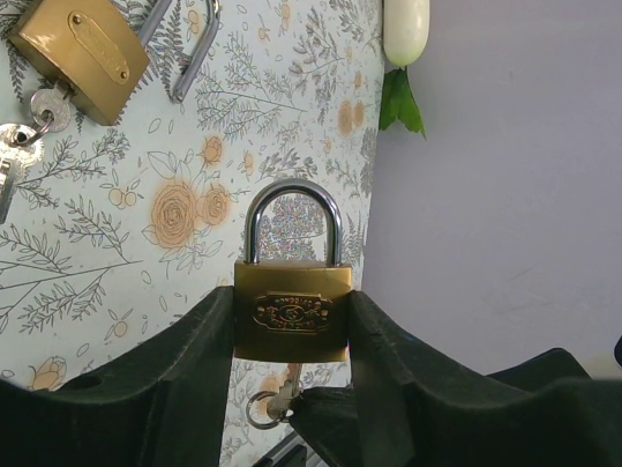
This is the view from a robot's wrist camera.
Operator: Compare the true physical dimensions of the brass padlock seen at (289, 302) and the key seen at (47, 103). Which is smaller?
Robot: the key
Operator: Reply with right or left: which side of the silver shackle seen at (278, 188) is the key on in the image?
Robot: left
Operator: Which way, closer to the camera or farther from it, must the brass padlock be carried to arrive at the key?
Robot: farther
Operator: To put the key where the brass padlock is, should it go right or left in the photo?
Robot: right
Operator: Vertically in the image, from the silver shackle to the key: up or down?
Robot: up
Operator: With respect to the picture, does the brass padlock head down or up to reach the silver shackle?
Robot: up
